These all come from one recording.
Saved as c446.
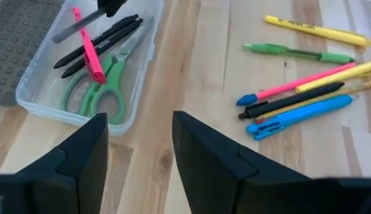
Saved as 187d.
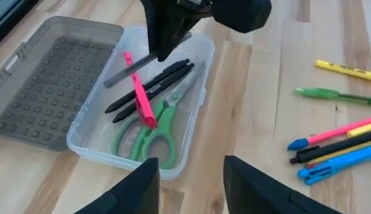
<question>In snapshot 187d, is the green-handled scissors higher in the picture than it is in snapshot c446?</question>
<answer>no</answer>
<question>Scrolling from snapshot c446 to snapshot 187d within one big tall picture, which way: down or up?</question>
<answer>up</answer>
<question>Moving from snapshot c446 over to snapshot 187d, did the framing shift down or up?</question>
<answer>up</answer>
